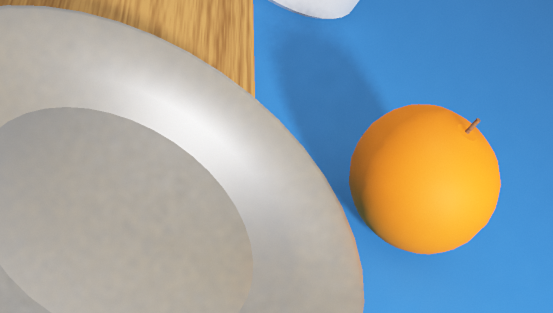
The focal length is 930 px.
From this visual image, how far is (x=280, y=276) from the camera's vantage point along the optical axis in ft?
1.468

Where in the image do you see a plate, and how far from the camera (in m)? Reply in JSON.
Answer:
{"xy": [106, 208], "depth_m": 0.424}

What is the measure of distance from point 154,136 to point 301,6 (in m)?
0.212

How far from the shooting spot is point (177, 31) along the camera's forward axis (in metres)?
0.561

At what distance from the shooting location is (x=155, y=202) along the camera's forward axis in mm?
443

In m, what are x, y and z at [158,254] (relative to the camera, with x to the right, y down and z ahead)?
(-0.053, 0.044, 0.421)

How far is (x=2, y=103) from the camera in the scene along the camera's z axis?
1.411 ft

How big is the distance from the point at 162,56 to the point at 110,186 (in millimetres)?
94

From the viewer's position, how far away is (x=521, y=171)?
677 millimetres

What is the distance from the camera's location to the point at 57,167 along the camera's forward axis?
1.394 ft

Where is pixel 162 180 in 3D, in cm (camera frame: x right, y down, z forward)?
(-5.5, 1.2, 45.6)

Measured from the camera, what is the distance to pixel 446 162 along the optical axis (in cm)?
47.9

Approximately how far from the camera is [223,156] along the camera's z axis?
1.600ft
